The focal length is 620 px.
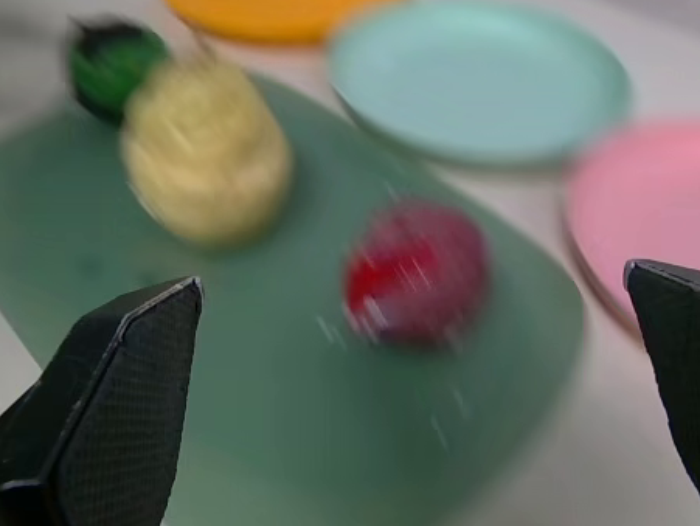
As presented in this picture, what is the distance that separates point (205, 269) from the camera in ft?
0.93

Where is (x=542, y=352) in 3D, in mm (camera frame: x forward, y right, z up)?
(257, 81, -38)

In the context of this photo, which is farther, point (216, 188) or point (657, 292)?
point (216, 188)

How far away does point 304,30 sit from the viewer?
0.43 m

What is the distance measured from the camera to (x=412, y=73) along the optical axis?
413mm

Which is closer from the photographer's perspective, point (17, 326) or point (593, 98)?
point (17, 326)

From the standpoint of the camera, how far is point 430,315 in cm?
23.1

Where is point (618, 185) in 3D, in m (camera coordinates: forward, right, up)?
(0.331, 0.146, 0.042)

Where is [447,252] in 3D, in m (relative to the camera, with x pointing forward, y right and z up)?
(0.227, 0.036, 0.004)

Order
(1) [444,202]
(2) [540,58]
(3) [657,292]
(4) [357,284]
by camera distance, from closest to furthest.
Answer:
(3) [657,292]
(4) [357,284]
(1) [444,202]
(2) [540,58]

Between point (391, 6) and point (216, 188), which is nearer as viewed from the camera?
point (216, 188)

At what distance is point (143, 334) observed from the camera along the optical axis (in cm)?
7.7

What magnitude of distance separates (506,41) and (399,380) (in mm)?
299

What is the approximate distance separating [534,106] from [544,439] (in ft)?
0.76

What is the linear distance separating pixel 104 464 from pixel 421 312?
6.79 inches

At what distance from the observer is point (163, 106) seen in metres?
0.24

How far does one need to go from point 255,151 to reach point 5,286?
12.8 cm

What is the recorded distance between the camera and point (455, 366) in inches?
9.88

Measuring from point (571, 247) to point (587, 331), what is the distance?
5.2 centimetres

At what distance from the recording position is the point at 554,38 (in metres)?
0.43

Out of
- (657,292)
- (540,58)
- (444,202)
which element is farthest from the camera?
(540,58)

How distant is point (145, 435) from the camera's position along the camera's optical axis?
0.08m

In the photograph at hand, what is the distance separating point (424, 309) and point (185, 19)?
339 mm
